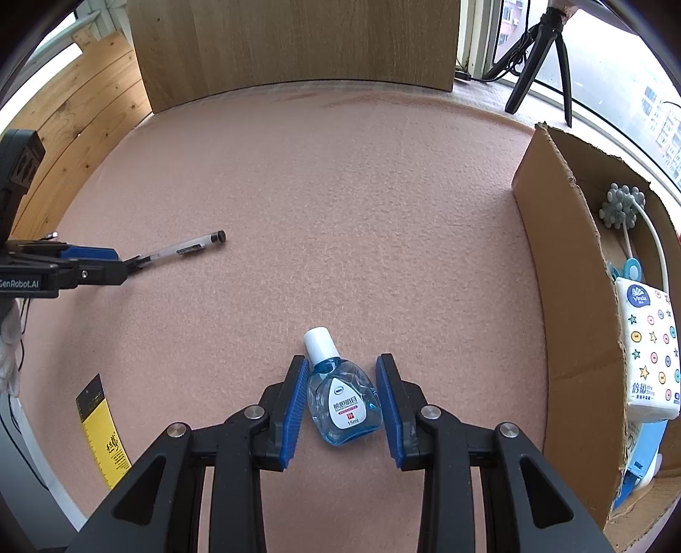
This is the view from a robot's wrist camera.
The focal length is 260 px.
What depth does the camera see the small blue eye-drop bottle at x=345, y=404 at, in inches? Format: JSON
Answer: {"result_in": 4}
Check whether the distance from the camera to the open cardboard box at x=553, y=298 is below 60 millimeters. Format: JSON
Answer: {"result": false}
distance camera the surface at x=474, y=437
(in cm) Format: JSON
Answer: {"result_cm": 7}
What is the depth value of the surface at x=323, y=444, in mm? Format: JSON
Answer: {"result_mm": 111}
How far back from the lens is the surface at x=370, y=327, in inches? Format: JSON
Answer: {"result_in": 5}
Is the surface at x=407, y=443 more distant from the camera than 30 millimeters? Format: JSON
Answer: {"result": true}
